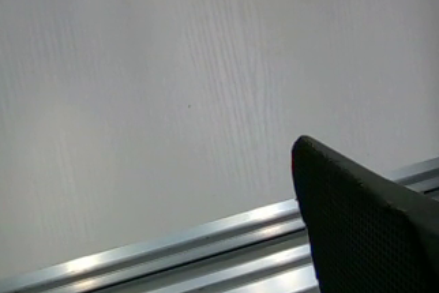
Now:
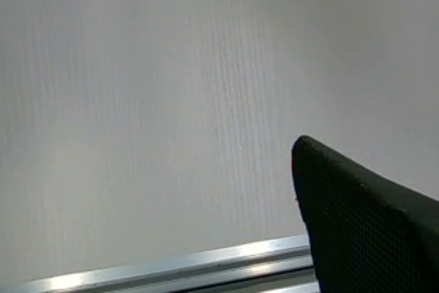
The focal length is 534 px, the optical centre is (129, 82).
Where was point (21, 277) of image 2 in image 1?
[16, 269]
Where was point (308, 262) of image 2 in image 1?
[295, 226]
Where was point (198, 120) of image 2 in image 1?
[171, 99]
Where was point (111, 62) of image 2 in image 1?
[75, 50]
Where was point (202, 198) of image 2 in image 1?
[183, 175]
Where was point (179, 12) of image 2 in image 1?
out of view
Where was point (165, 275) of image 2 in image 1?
[154, 254]
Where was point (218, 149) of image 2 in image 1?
[195, 125]
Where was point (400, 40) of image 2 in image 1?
out of view
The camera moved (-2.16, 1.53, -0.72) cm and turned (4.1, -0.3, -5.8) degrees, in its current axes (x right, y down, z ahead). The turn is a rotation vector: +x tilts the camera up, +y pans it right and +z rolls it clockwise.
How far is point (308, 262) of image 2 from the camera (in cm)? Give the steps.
Same point in image 1: (295, 226)
Lens distortion: small
With the camera's turn undone = (295, 226) rotated by (-4.1, 0.3, 5.8) degrees = (284, 285)
Disparity in x = 284 − 308 = -24 px
Pixels from centre = 284 − 129 = 155 px
Depth = (focal length × move right − pixels from centre × move ahead) / disparity = (534 × (-2.16) − 155 × (-0.72)) / (-24) = (-1153.44 − (-111.6)) / (-24) = -1041.84 / (-24) = 43.4 cm
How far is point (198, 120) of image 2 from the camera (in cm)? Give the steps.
Same point in image 1: (171, 99)
Lens distortion: small
With the camera's turn undone = (171, 99) rotated by (-4.1, 0.3, 5.8) degrees = (170, 142)
Disparity in x = 170 − 198 = -28 px
Pixels from centre = 170 − 129 = 41 px
Depth = (focal length × move right − pixels from centre × move ahead) / disparity = (534 × (-2.16) − 41 × (-0.72)) / (-28) = (-1153.44 − (-29.52)) / (-28) = -1123.92 / (-28) = 40.1 cm
